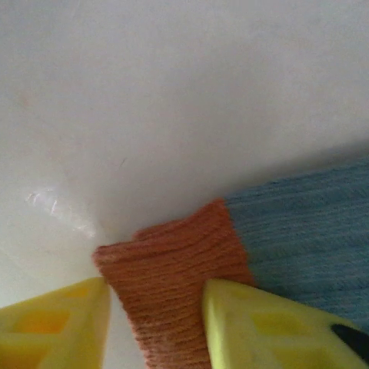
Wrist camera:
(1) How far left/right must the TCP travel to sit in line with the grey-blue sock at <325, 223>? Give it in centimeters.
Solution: 4.4 cm right
